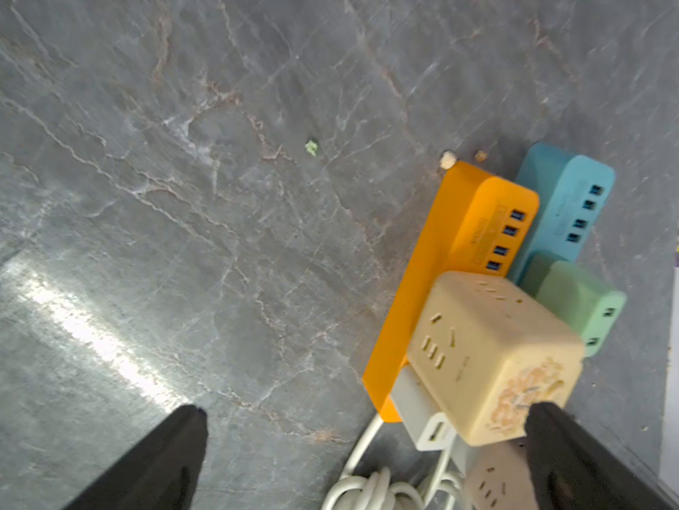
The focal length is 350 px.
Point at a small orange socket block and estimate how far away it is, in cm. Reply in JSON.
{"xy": [482, 210], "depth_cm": 19.2}
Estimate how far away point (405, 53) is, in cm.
17.8
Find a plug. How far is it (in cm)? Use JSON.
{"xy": [493, 353], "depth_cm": 14.9}
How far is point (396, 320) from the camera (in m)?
0.23
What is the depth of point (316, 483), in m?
0.27
